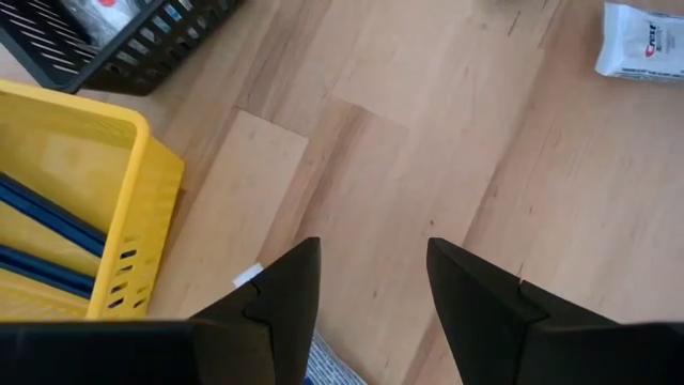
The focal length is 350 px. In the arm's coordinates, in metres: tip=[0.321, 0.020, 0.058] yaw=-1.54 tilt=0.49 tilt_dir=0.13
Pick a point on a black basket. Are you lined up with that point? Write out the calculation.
Black basket: at (44, 36)
Where the gripper would land: (372, 251)
Error right in the image ≈ -0.147 m
Error up in the image ≈ 0.097 m
Image right, in the arm's axes = (cos(yaw), sin(yaw)) = (cos(-1.54), sin(-1.54)) = (0.031, -1.000)
Image up, in the arm's axes = (-sin(yaw), cos(yaw)) = (1.000, 0.031)
Move = error right × image right + error up × image up = -0.147 × (0.031, -1.000) + 0.097 × (1.000, 0.031) = (0.092, 0.150) m
New position = tip + move = (0.321, 0.020) + (0.092, 0.150) = (0.413, 0.170) m
Distance to move = √(0.092² + 0.150²) = 0.176 m
Lined up (within 0.02 m)? 0.176 ≥ 0.02, so no
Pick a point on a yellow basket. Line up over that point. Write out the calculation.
Yellow basket: at (81, 153)
Where the gripper would land: (372, 251)
Error right in the image ≈ -0.154 m
Error up in the image ≈ 0.052 m
Image right, in the arm's axes = (cos(yaw), sin(yaw)) = (cos(-1.54), sin(-1.54)) = (0.031, -1.000)
Image up, in the arm's axes = (-sin(yaw), cos(yaw)) = (1.000, 0.031)
Move = error right × image right + error up × image up = -0.154 × (0.031, -1.000) + 0.052 × (1.000, 0.031) = (0.047, 0.156) m
New position = tip + move = (0.321, 0.020) + (0.047, 0.156) = (0.368, 0.176) m
Distance to move = √(0.047² + 0.156²) = 0.163 m
Lined up before moving (within 0.02 m)? 0.163 ≥ 0.02, so no
